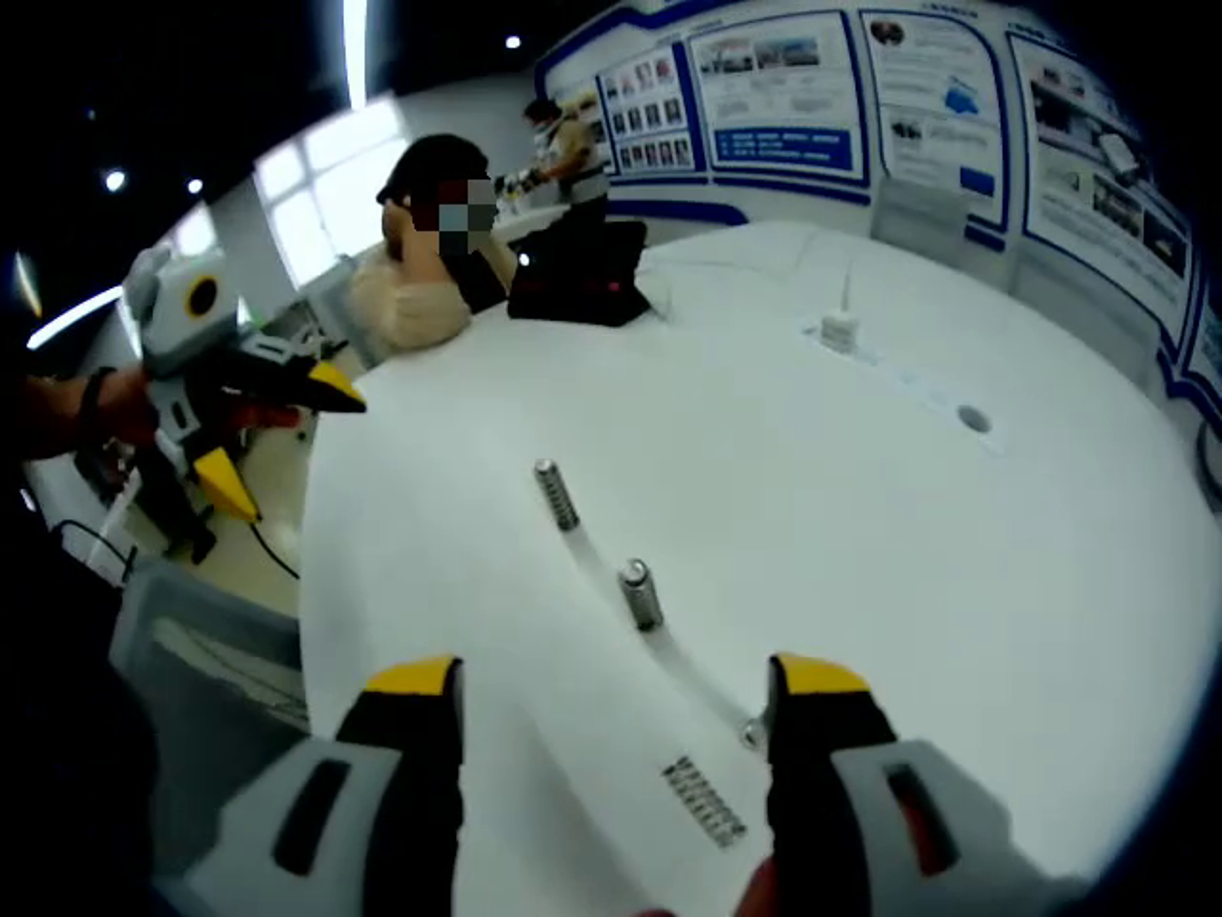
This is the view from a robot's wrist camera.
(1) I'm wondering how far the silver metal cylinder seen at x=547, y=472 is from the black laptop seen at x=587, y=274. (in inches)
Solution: 14.9
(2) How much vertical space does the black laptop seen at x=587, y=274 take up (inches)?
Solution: 4.0
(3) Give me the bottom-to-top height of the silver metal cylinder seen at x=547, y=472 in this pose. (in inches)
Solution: 2.2
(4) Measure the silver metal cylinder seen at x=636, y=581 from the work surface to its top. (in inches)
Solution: 2.3
